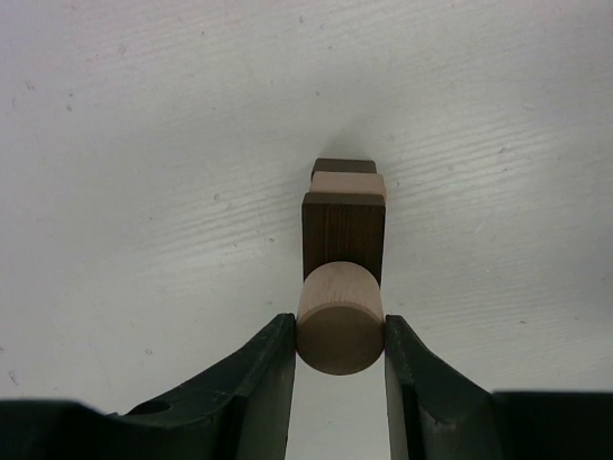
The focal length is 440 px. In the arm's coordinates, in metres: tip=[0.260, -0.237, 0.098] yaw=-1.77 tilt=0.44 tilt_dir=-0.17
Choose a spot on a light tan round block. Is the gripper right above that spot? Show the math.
Light tan round block: pixel (339, 326)
Going straight down, the gripper lands at: (336, 345)
Gap right in the picture ≈ 0.002 m
Gap up in the picture ≈ 0.011 m
Picture right, in the arm's axes = (cos(yaw), sin(yaw)) = (cos(-1.77), sin(-1.77)) = (-0.198, -0.980)
Picture up, in the arm's axes = (-sin(yaw), cos(yaw)) = (0.980, -0.198)
Move = gap right · picture right + gap up · picture up = 0.002 · (-0.198, -0.980) + 0.011 · (0.980, -0.198) = (0.010, -0.004) m
New position = tip + move = (0.260, -0.237) + (0.010, -0.004) = (0.270, -0.241) m
Distance to move = √(0.010² + (-0.004)²) = 0.011 m
Lined up (within 0.02 m)? 0.011 < 0.02, so yes
